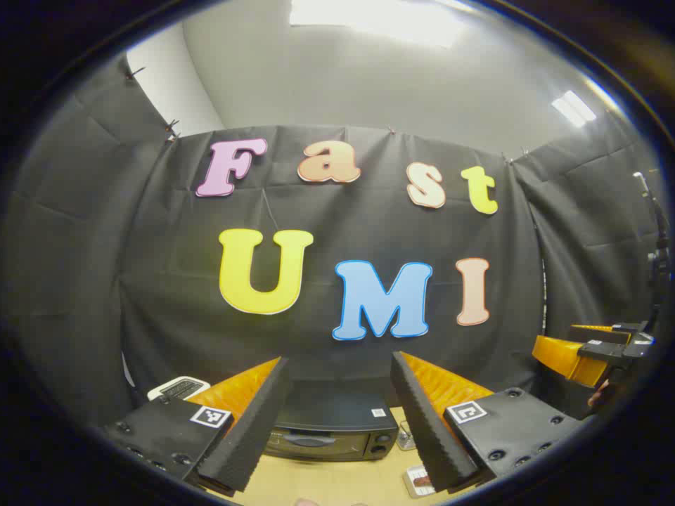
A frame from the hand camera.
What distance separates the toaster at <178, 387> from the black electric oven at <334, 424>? 50.0cm
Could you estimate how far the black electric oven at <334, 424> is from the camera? 37.5cm
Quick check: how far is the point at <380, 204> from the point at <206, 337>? 89.4cm
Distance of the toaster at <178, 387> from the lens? 44.8cm
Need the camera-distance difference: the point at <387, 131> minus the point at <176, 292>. 22.9cm
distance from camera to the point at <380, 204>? 86.0cm
